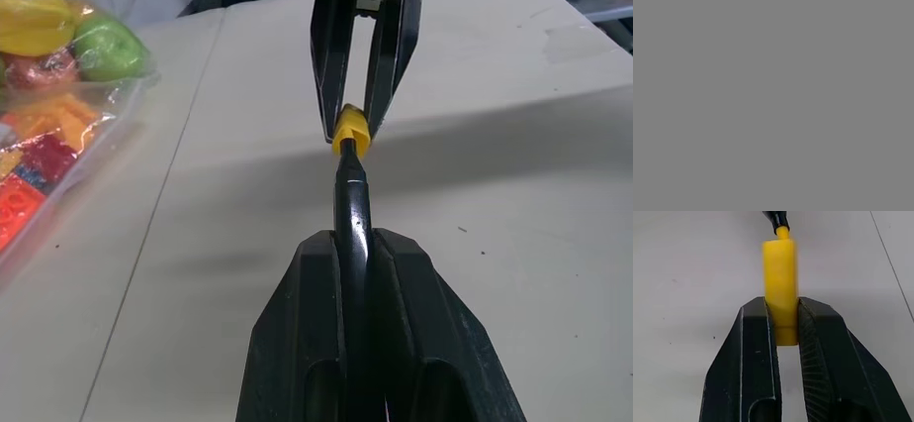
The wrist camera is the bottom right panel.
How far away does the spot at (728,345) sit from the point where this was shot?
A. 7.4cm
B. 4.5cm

A. 7.4cm

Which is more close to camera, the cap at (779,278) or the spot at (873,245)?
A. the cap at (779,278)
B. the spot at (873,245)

A. the cap at (779,278)

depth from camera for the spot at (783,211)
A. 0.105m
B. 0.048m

A. 0.105m

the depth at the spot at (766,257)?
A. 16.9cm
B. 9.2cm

B. 9.2cm

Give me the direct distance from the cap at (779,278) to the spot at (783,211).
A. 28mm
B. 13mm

A. 28mm

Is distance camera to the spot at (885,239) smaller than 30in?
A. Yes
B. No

A. Yes

